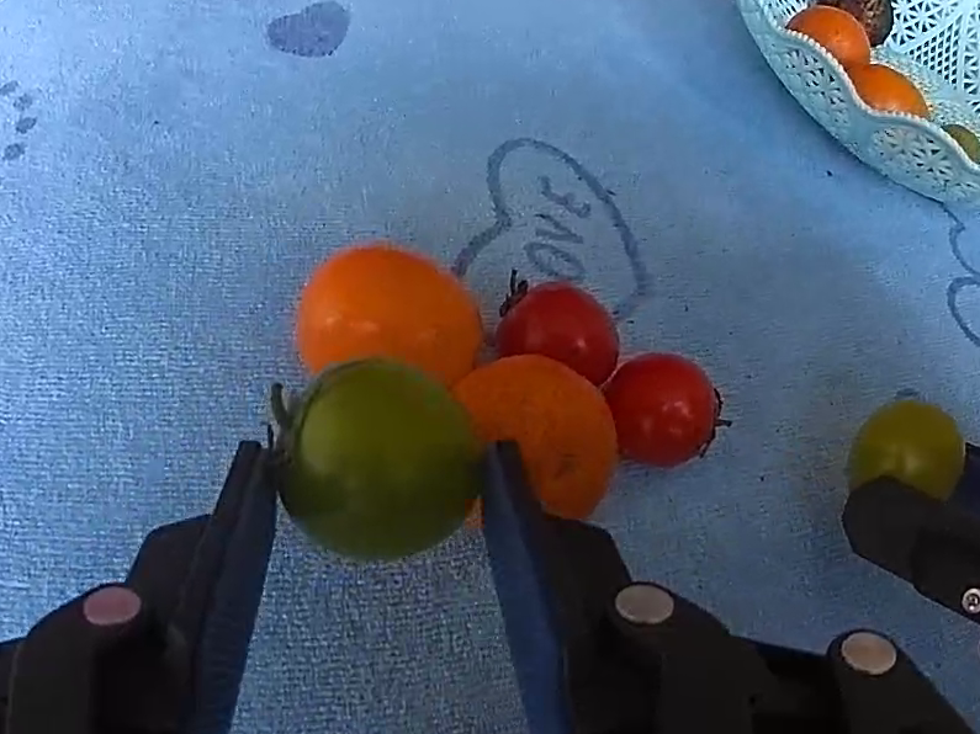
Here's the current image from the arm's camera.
width of the green tomato seen at (375, 452) (mm)? No need to be exact. Digits only.
Answer:
32
Please give distance of the green tomato seen at (375, 452) from the red fruit seen at (546, 318). I need it in mm. No need to be exact. Digits only.
Answer:
71
the green tomato seen at (375, 452) vs the red fruit seen at (546, 318), which is further away
Answer:
red fruit
